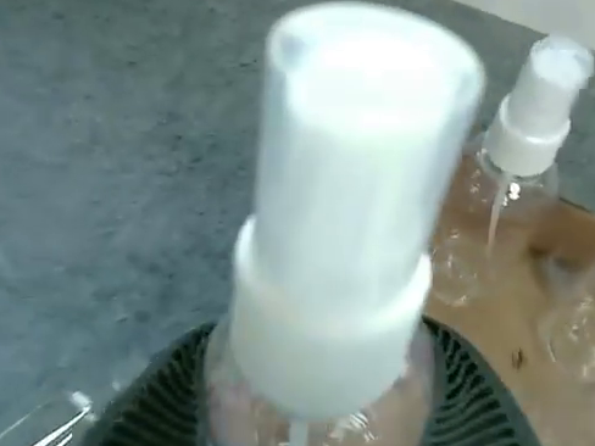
Q1. what is distance of pixel (133, 333) to the camera
Roughly is fine. Say it as you would aloud.
A1. Ten inches

Q2. Which of these two is further from the camera: pixel (487, 90), pixel (582, 340)?
A2. Pixel (487, 90)

Q3. What distance separates pixel (487, 90) from pixel (133, 333)? Roughly is fine. Say it as you would aloud.
A3. Nine inches

Q4. Could you work out the distance between pixel (399, 441) and pixel (552, 308)? Roughly is fine. Say it as you would aloud.
A4. Seven inches

